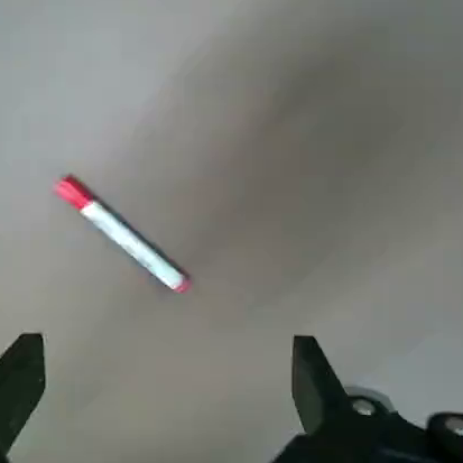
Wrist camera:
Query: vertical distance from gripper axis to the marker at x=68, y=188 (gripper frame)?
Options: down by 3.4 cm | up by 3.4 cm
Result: up by 3.4 cm
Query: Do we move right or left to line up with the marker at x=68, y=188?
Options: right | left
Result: left
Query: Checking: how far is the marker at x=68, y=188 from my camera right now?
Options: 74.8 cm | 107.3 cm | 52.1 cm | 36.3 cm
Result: 36.3 cm
